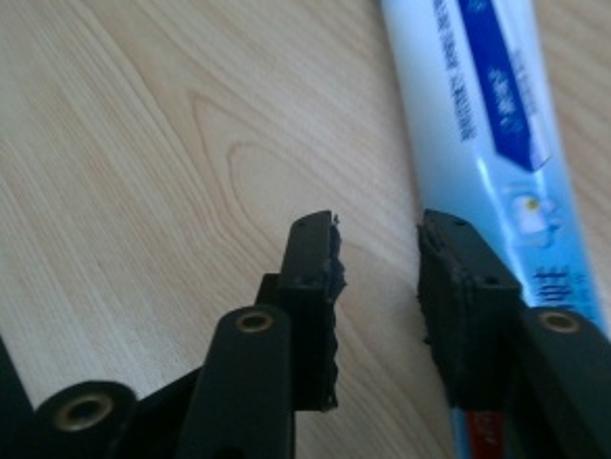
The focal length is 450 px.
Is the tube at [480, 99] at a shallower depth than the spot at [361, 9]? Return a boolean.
True

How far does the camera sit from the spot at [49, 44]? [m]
Roughly 0.201 m.

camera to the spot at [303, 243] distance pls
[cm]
Roughly 9.1 cm.

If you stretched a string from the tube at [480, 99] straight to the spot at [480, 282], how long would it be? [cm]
Roughly 6.6 cm.

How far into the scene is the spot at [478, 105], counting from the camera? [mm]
Roughly 117 mm.

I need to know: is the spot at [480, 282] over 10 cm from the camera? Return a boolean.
False

